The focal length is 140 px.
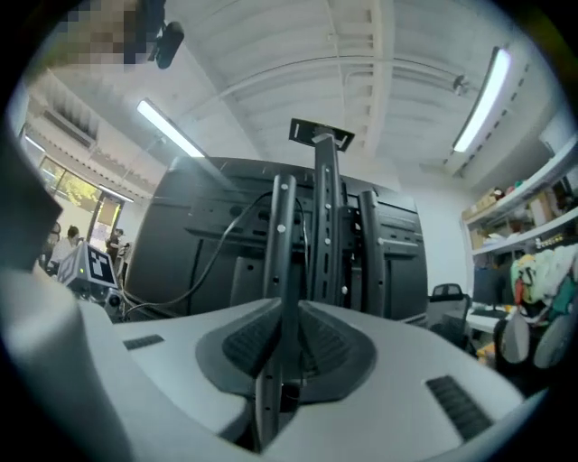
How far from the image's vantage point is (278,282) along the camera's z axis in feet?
0.737

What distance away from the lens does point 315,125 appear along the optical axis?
44.8 cm

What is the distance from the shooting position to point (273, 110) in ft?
4.125

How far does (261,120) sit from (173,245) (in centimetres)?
172.0

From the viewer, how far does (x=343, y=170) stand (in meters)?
1.726

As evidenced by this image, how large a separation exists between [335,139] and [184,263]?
2.070 feet

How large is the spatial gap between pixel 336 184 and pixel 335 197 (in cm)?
4.3

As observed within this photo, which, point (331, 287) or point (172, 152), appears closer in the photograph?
point (331, 287)

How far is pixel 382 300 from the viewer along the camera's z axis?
0.236 meters

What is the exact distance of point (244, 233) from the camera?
29.1 centimetres

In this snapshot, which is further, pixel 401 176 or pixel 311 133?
pixel 401 176

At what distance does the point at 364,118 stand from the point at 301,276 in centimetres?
190.1

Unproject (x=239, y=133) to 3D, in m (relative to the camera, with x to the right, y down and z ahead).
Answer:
(-0.566, -1.118, 1.353)

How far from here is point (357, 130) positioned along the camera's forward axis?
1394mm

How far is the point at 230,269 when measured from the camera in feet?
1.115

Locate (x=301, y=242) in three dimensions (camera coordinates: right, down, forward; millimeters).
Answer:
(29, 28, 304)

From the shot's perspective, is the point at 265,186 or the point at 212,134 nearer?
the point at 265,186
